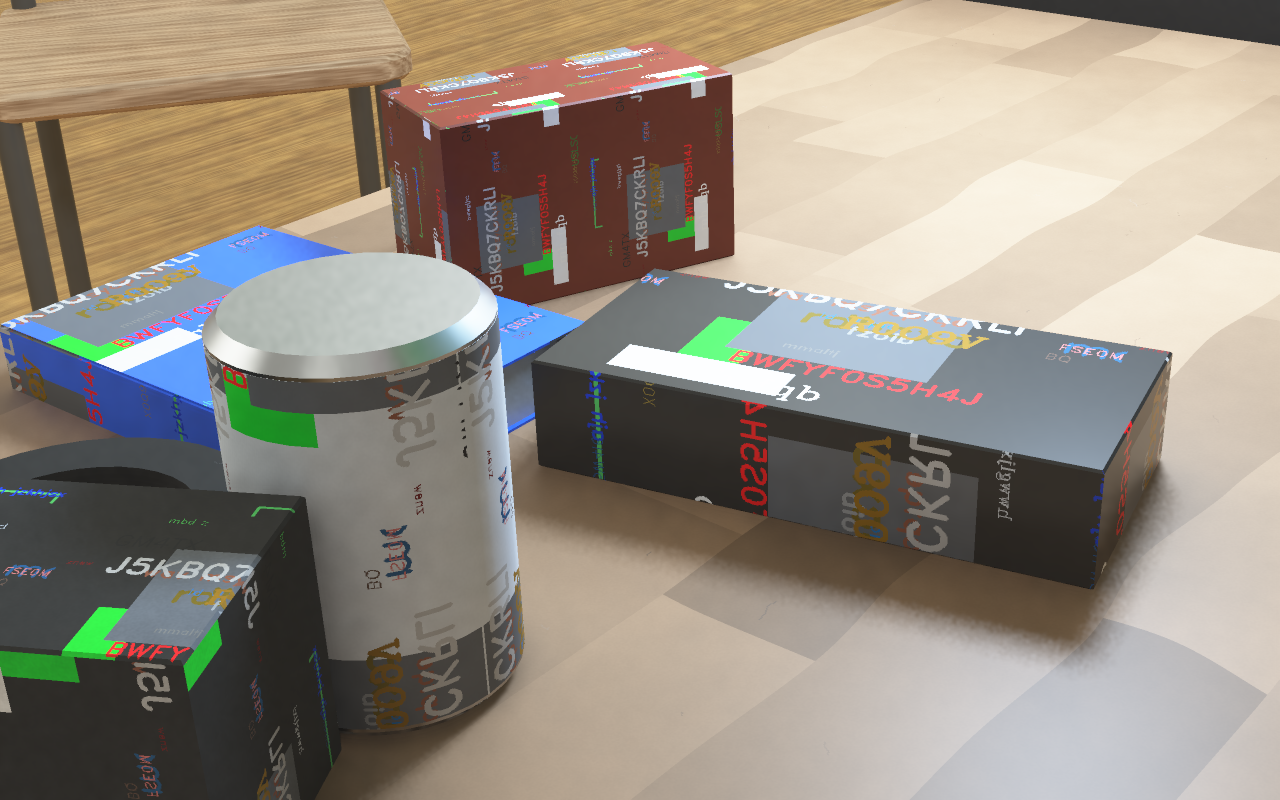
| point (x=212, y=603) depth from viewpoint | 37 centimetres |
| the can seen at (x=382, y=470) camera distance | 41 centimetres |
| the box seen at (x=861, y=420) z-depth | 51 centimetres |
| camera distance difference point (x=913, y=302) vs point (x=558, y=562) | 17 centimetres |
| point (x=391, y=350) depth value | 40 centimetres |
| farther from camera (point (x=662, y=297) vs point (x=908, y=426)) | Point (x=662, y=297) |
